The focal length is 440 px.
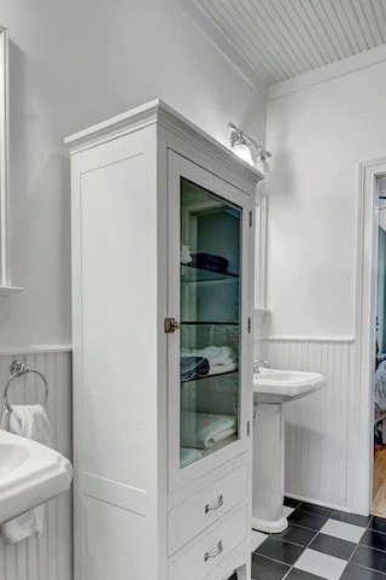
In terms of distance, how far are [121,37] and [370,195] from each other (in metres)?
1.70

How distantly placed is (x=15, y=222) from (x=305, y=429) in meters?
2.25

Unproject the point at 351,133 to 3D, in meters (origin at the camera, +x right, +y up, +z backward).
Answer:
(0.96, 0.93, -2.92)

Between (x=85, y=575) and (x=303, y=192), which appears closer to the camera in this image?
(x=85, y=575)

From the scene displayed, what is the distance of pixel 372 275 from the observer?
2766mm

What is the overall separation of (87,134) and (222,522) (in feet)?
4.94

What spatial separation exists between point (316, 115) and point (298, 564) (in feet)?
8.77

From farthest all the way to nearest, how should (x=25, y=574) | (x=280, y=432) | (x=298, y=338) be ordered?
1. (x=298, y=338)
2. (x=280, y=432)
3. (x=25, y=574)

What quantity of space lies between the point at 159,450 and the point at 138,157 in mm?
903

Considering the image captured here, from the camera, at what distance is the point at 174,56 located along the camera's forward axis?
2.29 meters

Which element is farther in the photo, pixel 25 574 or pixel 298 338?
pixel 298 338

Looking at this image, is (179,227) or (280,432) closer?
(179,227)

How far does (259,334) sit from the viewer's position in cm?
305

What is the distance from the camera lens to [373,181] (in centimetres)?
285

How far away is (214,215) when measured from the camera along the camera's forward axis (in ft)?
5.76

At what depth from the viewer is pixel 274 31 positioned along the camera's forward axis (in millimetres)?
2692

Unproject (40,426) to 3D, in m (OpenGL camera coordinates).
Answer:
(-0.48, -0.43, -1.29)

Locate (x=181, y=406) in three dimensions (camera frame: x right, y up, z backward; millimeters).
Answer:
(-45, -418, -1483)

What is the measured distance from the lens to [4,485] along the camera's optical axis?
0.76 m

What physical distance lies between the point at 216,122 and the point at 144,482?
6.73 feet

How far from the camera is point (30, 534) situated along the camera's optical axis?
1.28m

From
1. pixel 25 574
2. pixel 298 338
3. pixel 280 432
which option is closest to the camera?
pixel 25 574

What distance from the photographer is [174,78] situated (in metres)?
2.29
